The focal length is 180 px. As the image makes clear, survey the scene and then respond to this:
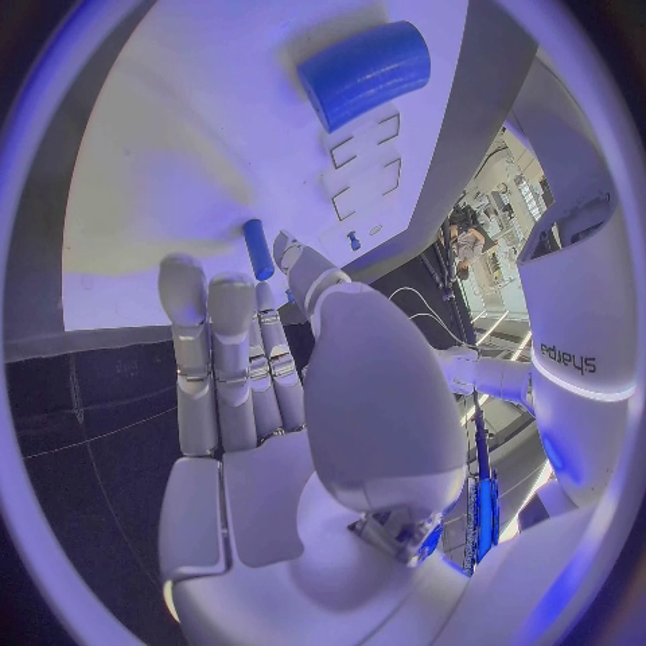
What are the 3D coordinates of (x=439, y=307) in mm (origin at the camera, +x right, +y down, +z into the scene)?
(547, -56, 706)

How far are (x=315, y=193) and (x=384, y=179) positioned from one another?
64mm

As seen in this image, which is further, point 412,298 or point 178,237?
point 412,298

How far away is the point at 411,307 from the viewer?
75.6cm

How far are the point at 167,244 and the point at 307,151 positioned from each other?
0.401ft

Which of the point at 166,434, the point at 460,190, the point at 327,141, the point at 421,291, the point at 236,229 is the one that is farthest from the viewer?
the point at 421,291

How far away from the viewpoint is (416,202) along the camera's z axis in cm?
25.1

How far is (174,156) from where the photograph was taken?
0.217 ft

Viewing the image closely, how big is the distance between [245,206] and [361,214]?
0.14m

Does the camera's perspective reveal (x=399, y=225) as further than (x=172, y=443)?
No

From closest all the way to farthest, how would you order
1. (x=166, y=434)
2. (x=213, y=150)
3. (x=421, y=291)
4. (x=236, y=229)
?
1. (x=213, y=150)
2. (x=236, y=229)
3. (x=166, y=434)
4. (x=421, y=291)

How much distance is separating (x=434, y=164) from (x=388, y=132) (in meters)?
0.13

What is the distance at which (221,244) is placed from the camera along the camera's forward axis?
151mm

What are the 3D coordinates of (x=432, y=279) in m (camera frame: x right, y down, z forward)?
(0.526, -0.160, 0.722)

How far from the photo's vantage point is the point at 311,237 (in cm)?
21.6

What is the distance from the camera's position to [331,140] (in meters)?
0.10

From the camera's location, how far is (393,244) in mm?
397

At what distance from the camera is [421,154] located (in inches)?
5.76

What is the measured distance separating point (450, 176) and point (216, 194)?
1.072 ft

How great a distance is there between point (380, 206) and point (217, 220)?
193 mm

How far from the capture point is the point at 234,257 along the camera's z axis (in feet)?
0.58

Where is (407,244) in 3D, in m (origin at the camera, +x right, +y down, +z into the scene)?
(0.252, -0.176, 0.454)

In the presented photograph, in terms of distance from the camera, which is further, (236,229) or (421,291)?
(421,291)
